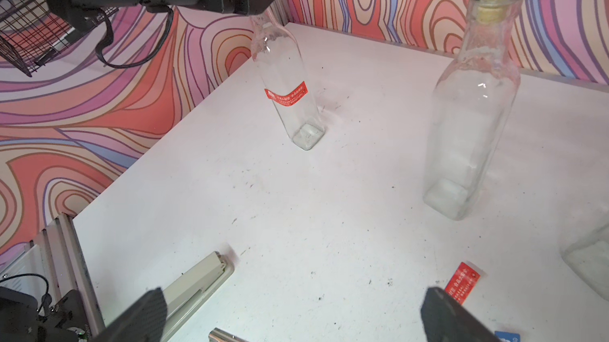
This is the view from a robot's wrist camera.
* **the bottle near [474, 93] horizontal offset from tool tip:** right 14 cm
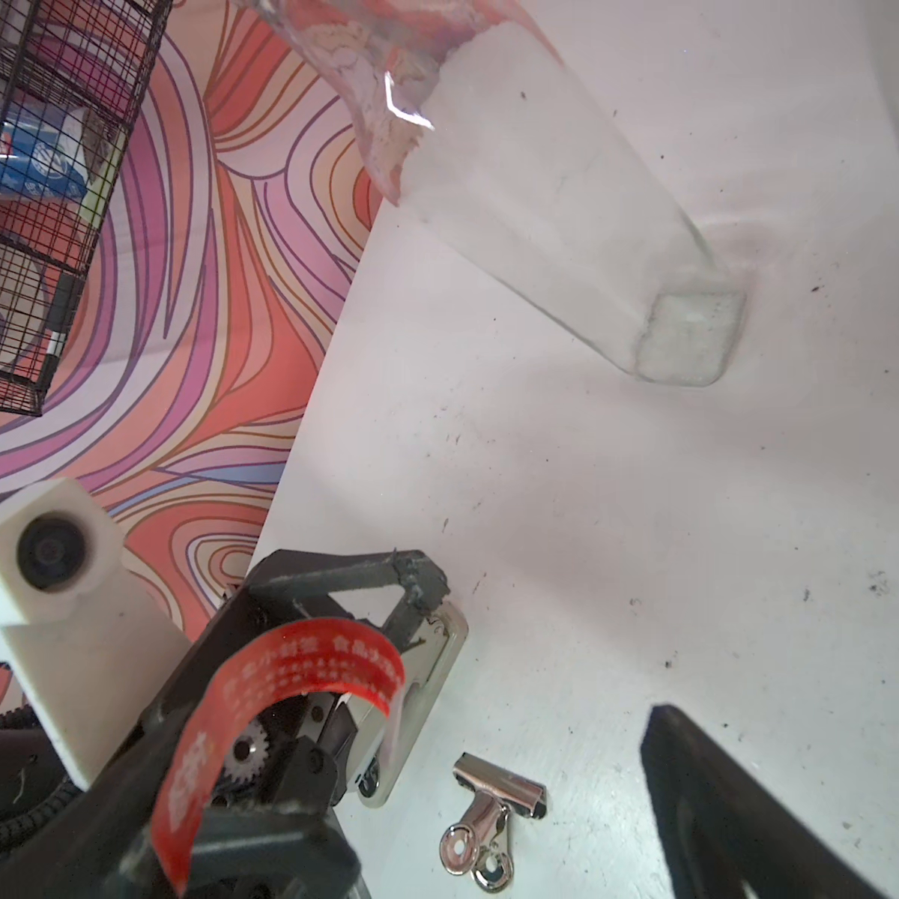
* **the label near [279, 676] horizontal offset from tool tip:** left 3 cm
